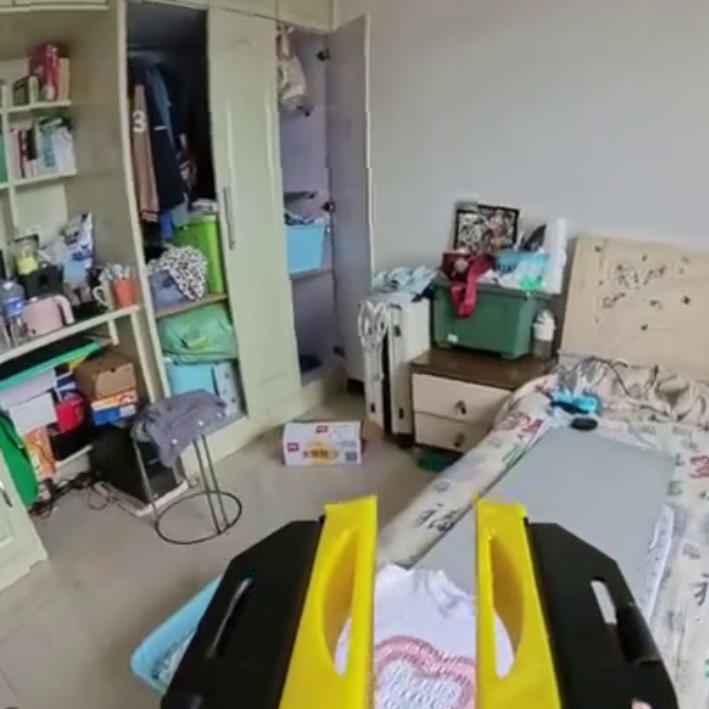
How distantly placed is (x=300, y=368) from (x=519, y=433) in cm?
213.7

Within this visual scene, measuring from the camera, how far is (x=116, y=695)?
4.116 ft

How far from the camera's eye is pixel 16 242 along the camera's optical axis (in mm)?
2305

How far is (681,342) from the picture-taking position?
6.792 ft

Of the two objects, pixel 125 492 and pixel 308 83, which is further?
pixel 308 83

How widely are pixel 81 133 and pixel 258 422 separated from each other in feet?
6.331

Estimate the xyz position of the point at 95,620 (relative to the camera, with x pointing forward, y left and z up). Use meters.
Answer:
(1.615, 1.061, -0.943)

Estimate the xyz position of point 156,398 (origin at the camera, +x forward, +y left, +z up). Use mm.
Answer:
(2425, 991, -173)

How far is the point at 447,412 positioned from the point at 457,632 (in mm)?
1584

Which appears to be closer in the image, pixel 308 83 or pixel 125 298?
pixel 125 298

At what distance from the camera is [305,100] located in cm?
309.1

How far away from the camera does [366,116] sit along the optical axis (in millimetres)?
2947

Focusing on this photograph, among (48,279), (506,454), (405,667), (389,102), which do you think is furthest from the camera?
(389,102)

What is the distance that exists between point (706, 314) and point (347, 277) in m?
2.149

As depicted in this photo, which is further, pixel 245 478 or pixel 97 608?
pixel 245 478

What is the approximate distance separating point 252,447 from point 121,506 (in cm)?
85.1

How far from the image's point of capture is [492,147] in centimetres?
257.5

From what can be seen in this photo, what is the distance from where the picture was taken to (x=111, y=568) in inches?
75.89

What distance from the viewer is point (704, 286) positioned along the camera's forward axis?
6.596 ft

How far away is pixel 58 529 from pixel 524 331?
258.8cm

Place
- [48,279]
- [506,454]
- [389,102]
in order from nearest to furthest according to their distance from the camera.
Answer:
[506,454] → [48,279] → [389,102]

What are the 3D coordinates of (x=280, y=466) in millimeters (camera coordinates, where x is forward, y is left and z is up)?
(2676, 412, -595)

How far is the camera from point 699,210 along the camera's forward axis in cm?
200.6
